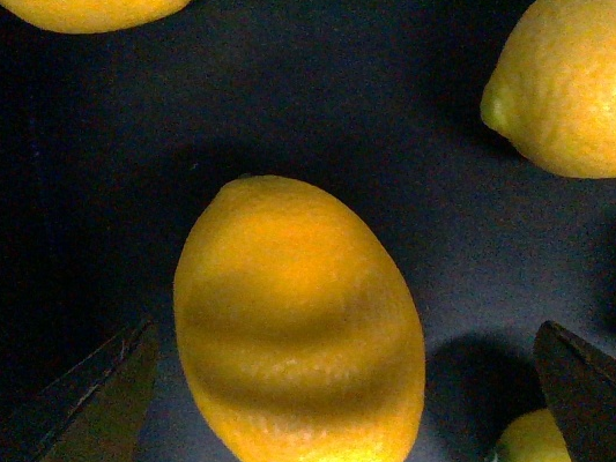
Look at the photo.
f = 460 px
Need the farther of the lemon at (297, 332) and pixel (559, 185) from the camera.
pixel (559, 185)
What's the depth of pixel (37, 415) in this frame?
7.0 cm
Tell me how far into the scene pixel (295, 446) sits, measured from the camera.
9.7 cm
How far into the scene is pixel (150, 157), counting from the camera?
16.1 cm
Compute the norm of the vector from the lemon at (297, 332) to pixel (559, 185).
10.7 cm
Depth reading at pixel (301, 344)?
9.9 cm
Judge whether pixel (65, 103) lies more than 39 cm away from the camera. Yes or no?
no
distance pixel (150, 157) and pixel (301, 344)
9.6 cm
